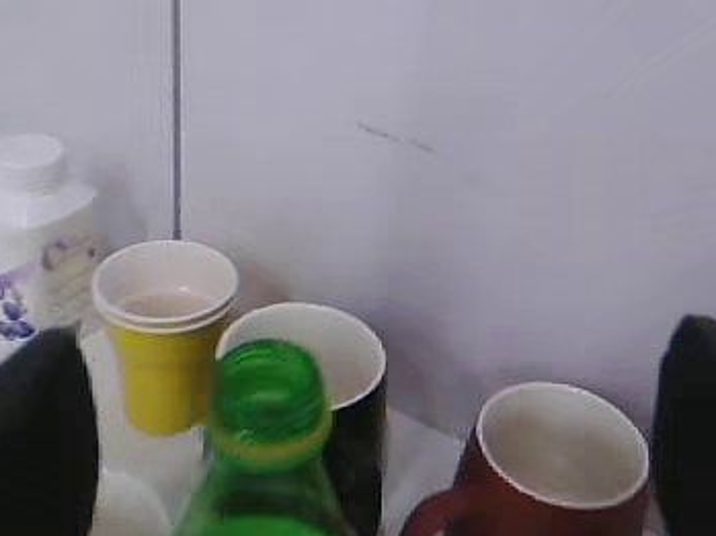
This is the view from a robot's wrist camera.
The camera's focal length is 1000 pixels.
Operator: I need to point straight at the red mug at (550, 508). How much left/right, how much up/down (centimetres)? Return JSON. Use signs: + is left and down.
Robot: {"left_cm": -7.0, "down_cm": 20.7}
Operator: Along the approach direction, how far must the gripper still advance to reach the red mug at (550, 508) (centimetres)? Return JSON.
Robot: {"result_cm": 21.2}
